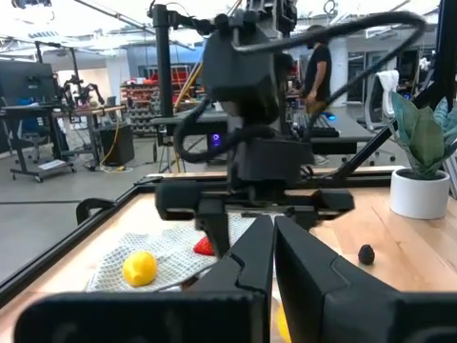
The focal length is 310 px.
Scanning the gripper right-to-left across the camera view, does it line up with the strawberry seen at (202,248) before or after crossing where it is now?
After.
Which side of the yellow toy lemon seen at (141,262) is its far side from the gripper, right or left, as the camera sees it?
Left.
